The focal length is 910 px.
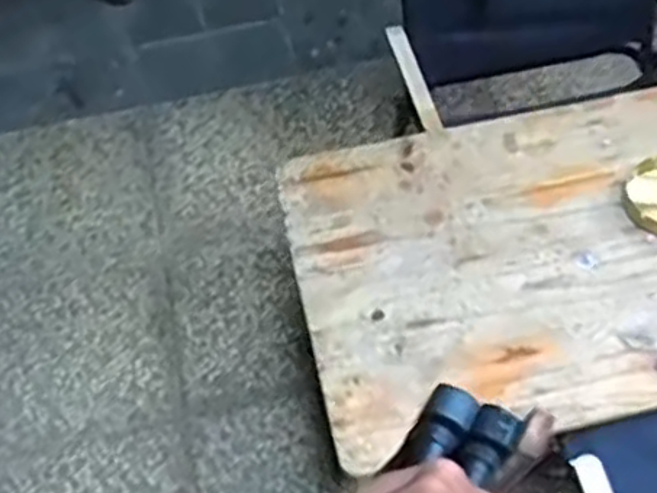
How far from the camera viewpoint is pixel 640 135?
1.351 m

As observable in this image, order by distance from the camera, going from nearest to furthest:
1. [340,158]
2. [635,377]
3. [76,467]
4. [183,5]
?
1. [635,377]
2. [340,158]
3. [76,467]
4. [183,5]

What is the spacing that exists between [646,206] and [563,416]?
338 mm

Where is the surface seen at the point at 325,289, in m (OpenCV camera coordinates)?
(-0.004, 0.058, 1.229)

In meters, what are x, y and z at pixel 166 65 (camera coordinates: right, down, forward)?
(-0.380, -0.423, 2.135)

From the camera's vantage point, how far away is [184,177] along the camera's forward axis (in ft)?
6.458

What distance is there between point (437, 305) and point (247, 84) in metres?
1.065

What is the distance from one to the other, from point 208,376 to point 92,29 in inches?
38.96

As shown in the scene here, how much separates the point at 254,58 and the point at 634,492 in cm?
132.2

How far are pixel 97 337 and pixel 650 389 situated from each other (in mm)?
1064

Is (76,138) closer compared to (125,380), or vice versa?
(125,380)

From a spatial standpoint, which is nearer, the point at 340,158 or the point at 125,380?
the point at 340,158

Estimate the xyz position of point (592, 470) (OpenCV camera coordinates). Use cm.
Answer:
(31.4, 26.7, 108.3)

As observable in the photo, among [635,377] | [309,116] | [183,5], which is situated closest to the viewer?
[635,377]

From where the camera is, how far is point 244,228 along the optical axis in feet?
6.178

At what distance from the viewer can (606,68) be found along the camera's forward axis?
1990 mm

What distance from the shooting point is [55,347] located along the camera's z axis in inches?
69.66

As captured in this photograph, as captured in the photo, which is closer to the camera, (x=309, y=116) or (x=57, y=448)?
(x=57, y=448)

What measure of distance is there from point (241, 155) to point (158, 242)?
272 mm

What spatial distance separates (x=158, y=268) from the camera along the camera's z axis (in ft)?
6.096

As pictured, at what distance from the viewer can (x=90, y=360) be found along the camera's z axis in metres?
1.742

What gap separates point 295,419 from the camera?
1.651 m

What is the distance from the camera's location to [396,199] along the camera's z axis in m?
1.292
